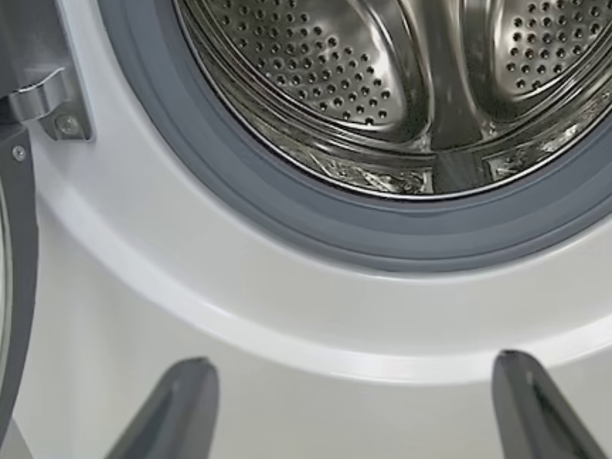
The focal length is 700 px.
the point at (176, 165) z distance from camera ... 0.396 metres
farther object (the point at (191, 312) | the point at (4, 95)) ... the point at (191, 312)
the point at (99, 265) observed depth ... 0.417 metres
range to the point at (136, 167) ... 0.399 metres
the point at (177, 254) distance from viewpoint ... 0.429 metres
the point at (346, 218) observed depth ... 0.412 metres
